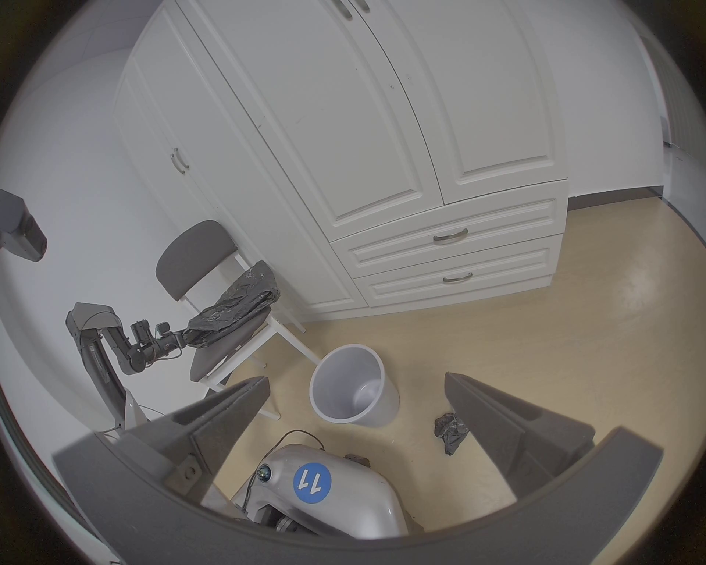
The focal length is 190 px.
Work out how far pixel 402,184 is from the camera's viewpoint. Answer in centimeters. No need to be exact.
Answer:
48 centimeters.
Work out how far pixel 364,449 is from the camera's viewpoint. Answer in centimeters. No need to be exact.
Answer:
50 centimeters.
Work out how far pixel 478,196 is from the camera's viewpoint. Answer in centimeters. No need to be exact.
Answer:
44 centimeters.
Work out how far pixel 289,114 is from the camera's viewpoint. Answer in centimeters. No need to be exact.
Answer:
39 centimeters.
Work out how far pixel 468,334 is from the camera's viewpoint. Answer in centimeters. No need to be exact.
Answer:
63 centimeters.
